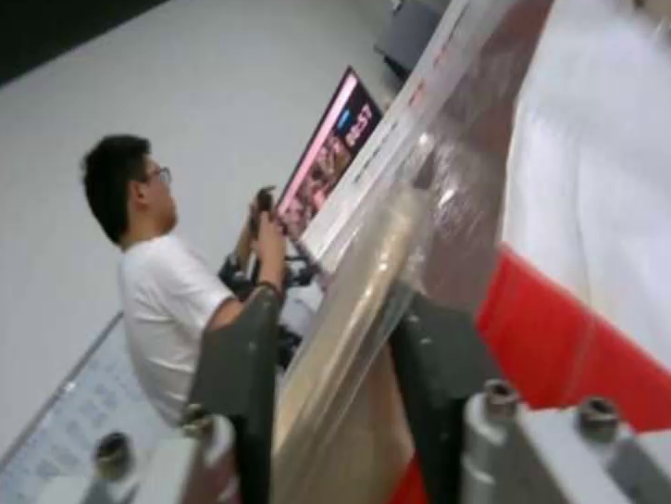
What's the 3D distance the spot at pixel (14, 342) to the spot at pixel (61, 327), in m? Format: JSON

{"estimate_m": 0.24}

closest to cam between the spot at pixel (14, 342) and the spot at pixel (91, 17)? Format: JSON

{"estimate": "spot at pixel (14, 342)"}

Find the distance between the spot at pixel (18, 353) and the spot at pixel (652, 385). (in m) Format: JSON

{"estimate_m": 2.83}

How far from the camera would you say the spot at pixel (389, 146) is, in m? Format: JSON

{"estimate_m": 0.36}

